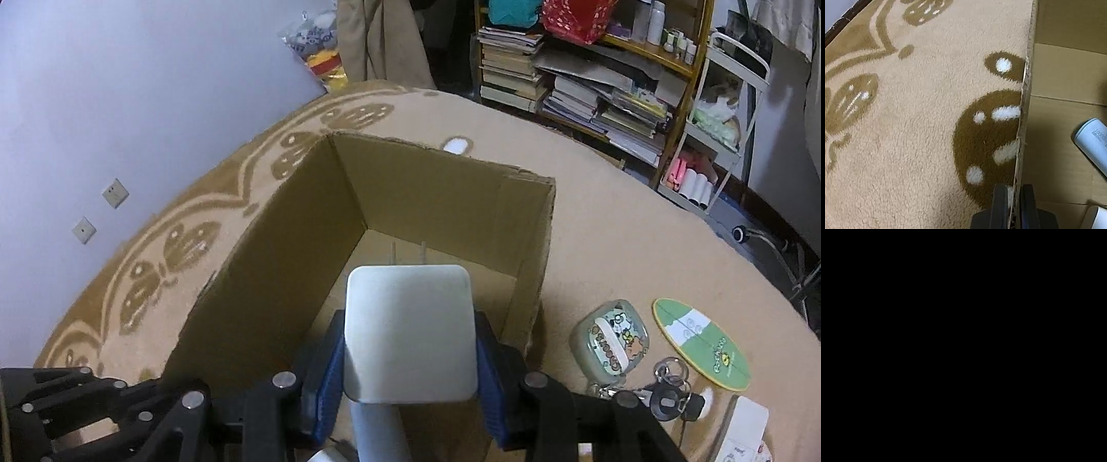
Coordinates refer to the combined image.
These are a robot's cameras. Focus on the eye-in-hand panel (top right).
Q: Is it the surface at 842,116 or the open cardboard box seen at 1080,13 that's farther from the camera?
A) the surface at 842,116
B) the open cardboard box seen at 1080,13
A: A
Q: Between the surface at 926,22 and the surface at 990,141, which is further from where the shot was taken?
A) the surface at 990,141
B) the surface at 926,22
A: B
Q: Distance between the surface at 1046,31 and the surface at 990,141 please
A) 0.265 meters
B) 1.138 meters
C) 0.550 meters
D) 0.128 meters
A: D
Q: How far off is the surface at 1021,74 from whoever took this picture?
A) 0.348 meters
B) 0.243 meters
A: B
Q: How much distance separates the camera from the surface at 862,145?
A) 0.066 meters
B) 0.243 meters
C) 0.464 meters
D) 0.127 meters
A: B
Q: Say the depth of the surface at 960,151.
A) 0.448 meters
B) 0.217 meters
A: B
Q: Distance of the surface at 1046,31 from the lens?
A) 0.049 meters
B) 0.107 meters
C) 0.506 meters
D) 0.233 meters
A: D
